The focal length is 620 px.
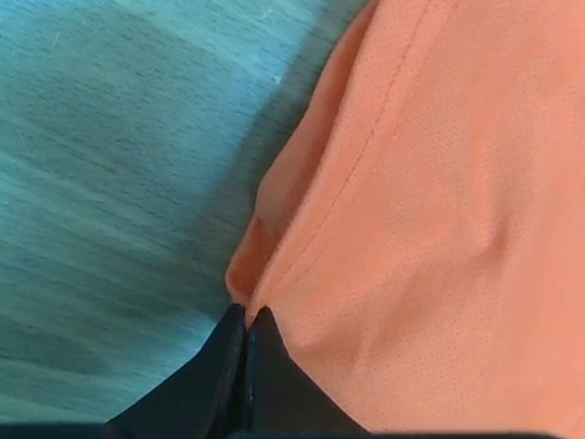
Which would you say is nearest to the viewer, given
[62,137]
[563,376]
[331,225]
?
[62,137]

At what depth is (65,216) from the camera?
0.139 metres

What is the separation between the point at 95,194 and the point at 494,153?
4.13 inches

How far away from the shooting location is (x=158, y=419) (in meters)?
0.079

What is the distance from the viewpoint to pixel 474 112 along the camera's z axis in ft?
0.540

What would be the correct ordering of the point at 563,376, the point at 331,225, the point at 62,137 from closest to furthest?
1. the point at 62,137
2. the point at 331,225
3. the point at 563,376

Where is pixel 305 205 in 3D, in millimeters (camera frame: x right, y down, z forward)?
(3, -3, 151)

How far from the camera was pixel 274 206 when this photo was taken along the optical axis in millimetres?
152

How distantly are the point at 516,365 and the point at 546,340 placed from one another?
1.3cm

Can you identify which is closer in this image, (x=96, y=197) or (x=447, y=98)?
(x=96, y=197)

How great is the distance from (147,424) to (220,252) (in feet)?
0.258

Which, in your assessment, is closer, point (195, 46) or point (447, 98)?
point (195, 46)

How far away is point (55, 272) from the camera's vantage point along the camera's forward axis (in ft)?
0.465

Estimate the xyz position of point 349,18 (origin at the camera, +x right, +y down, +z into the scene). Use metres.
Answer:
(0.014, -0.048, 0.149)

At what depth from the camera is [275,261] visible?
151mm

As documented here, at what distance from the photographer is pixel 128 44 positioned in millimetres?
135

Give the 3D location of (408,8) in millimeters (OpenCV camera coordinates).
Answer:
(28, -50, 150)

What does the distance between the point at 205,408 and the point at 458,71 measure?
11.4cm

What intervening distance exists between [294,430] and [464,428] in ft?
0.432

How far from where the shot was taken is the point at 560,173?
0.178 metres

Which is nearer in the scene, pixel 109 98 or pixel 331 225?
pixel 109 98

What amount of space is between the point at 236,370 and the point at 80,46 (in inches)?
3.05

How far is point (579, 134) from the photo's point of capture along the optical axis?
0.582 ft
